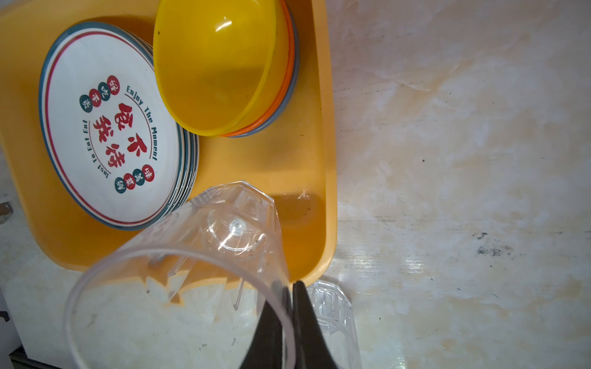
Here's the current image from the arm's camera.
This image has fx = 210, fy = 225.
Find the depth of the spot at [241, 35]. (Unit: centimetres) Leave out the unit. 16.5
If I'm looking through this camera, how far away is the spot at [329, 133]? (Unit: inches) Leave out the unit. 5.3
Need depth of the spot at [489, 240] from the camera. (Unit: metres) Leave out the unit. 0.188
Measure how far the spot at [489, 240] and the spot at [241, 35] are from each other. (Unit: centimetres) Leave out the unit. 27.3
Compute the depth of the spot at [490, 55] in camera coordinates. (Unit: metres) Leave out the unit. 0.163
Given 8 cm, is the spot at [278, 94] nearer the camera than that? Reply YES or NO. NO
